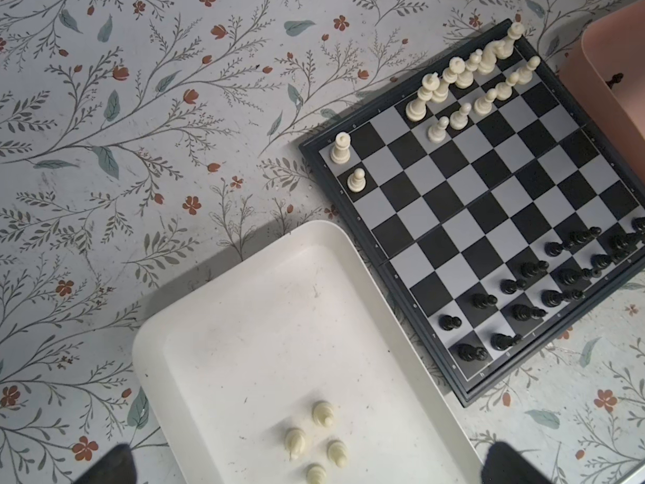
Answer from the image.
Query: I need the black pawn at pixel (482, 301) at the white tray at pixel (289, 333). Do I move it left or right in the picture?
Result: left
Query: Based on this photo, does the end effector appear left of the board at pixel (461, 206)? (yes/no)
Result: yes
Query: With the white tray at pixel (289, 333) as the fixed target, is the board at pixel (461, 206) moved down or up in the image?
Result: down
